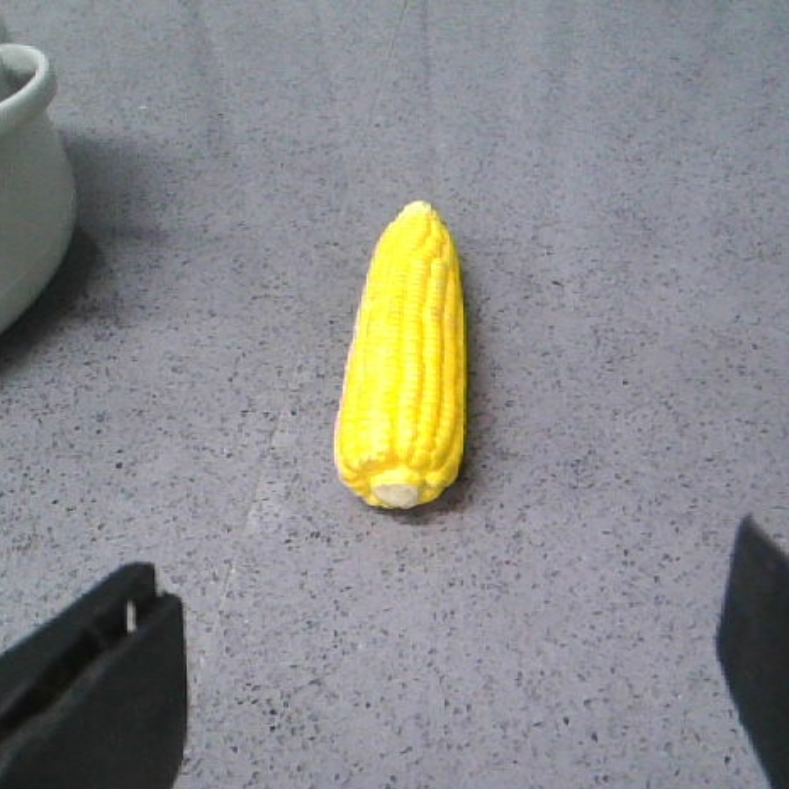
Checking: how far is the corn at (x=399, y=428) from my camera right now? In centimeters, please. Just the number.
31

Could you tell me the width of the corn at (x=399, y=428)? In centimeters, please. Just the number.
5

